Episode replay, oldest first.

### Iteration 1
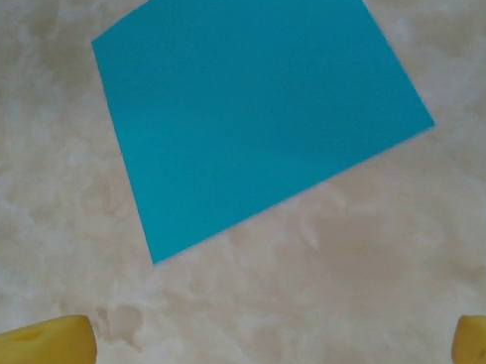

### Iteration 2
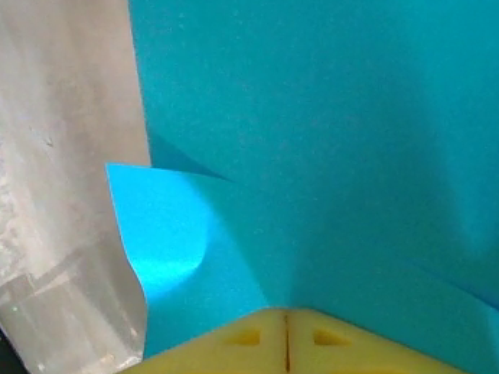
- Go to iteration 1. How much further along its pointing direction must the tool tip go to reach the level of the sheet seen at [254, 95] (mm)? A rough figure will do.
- roughly 188 millimetres
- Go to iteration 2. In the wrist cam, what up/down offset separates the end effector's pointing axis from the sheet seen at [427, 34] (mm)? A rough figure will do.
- up: 55 millimetres
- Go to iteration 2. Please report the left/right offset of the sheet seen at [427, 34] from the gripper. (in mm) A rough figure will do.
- right: 15 millimetres
